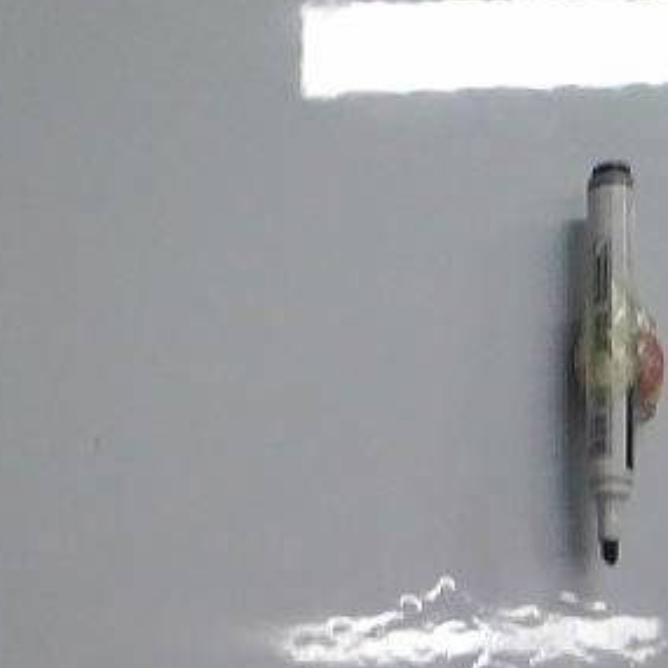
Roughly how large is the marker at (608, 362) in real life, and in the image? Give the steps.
Real size ≈ 13.2 cm
Endpoints: (604, 558), (613, 162)
Size in the image = √((613 − 604)² + (558 − 162)²) = 396 px
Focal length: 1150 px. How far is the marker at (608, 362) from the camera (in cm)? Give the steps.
Distance from the camera = focal length × real size / size in the image = 1150 × 13.2 / 396 = 38.3 cm
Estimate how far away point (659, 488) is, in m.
0.388
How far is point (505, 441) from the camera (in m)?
0.385
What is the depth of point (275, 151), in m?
0.394
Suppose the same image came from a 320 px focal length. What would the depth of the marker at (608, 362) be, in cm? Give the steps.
Distance from the camera = focal length × real size / size in the image = 320 × 13.2 / 396 = 10.7 cm
